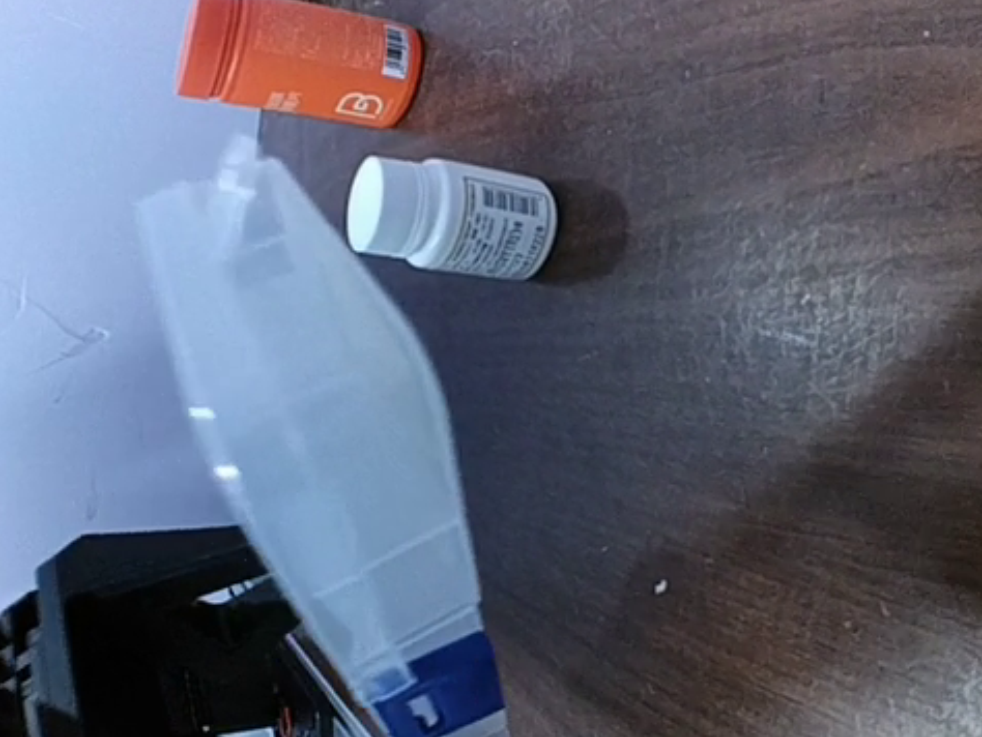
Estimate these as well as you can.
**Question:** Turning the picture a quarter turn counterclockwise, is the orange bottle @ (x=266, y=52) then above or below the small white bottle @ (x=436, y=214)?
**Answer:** below

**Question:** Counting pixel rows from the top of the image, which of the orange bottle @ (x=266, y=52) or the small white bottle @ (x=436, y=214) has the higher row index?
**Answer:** the small white bottle

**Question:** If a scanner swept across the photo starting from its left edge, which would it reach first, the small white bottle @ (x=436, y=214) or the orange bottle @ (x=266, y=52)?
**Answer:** the orange bottle

